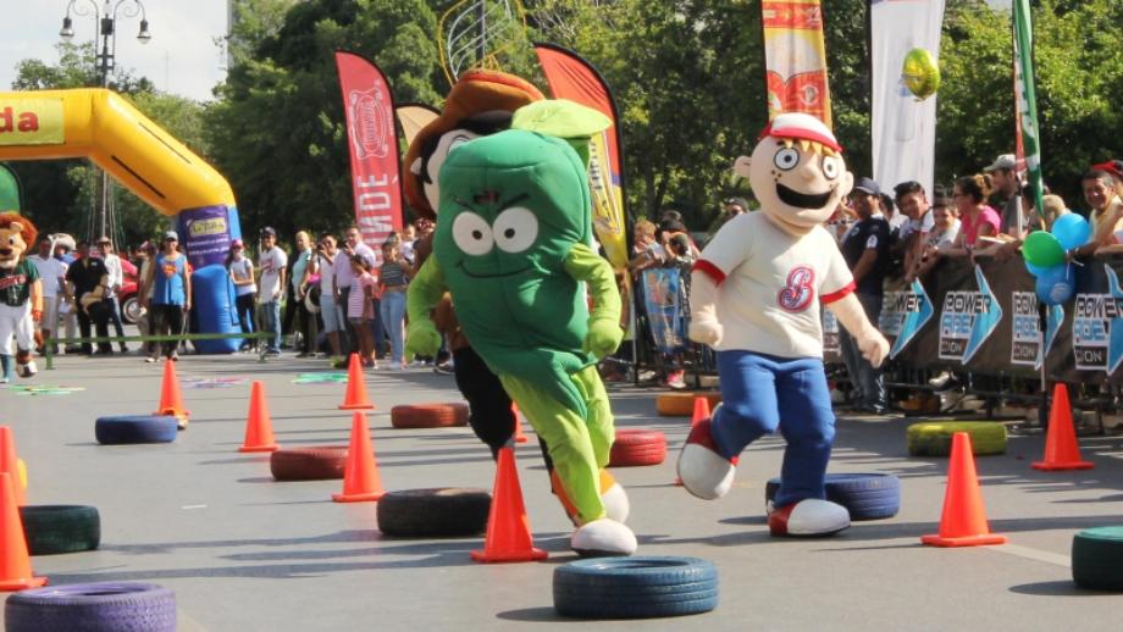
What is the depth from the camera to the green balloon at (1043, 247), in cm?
1373.4
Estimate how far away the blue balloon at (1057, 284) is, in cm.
1384.4
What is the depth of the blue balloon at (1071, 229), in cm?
1375.8
